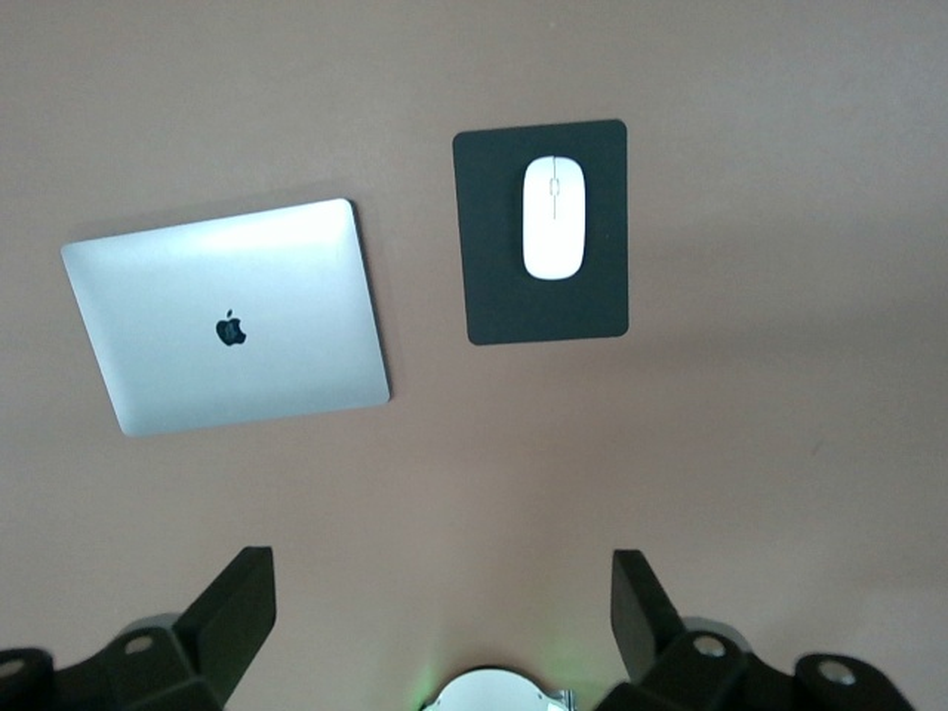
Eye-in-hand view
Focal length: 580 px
Q: How broad is the black mat (millimetres)?
A: ~163 mm
Q: Report the depth value at the white mouse. Measure in millimetres.
A: ~536 mm
Q: Work out how far the black mat is from the camera's viewpoint. Measure in millimetres.
A: ~588 mm
